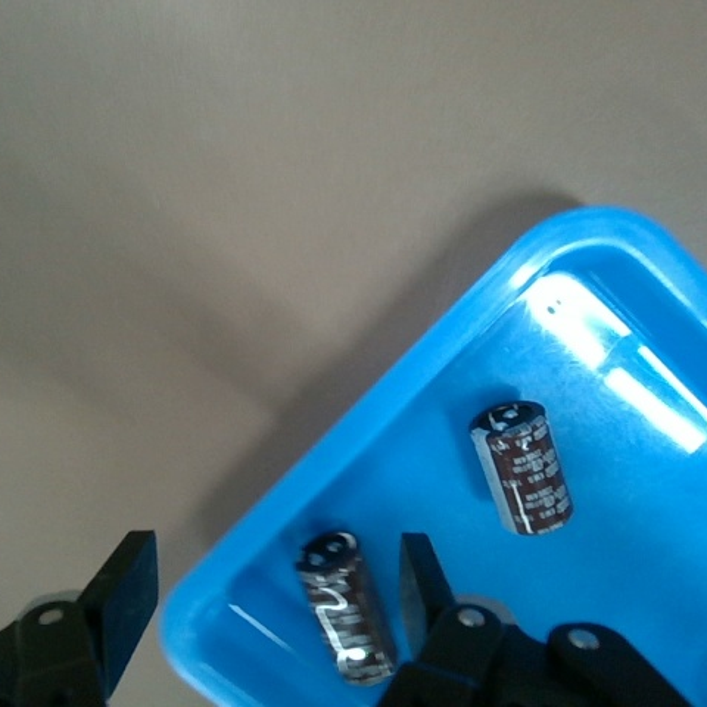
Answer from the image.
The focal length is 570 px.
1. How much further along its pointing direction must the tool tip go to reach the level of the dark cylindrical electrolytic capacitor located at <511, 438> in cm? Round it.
5
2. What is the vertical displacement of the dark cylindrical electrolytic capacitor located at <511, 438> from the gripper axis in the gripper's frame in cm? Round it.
up 3
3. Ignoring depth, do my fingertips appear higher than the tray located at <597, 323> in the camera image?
No.
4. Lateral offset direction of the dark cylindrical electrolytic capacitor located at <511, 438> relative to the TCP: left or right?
right
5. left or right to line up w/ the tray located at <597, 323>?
right
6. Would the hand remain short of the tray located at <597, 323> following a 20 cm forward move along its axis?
No.
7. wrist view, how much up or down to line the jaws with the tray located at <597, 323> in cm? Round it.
up 7
